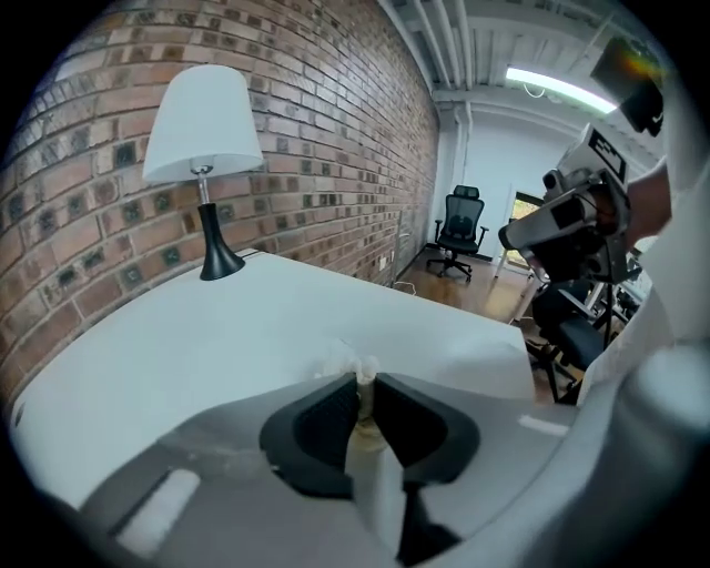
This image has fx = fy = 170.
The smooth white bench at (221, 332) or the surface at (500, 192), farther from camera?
the surface at (500, 192)

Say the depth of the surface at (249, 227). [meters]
around 0.396 m

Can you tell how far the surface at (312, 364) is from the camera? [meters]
around 0.132 m

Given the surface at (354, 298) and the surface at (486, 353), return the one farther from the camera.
the surface at (354, 298)

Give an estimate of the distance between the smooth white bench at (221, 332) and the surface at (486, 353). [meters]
around 0.284 m

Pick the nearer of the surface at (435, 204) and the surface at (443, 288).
the surface at (443, 288)

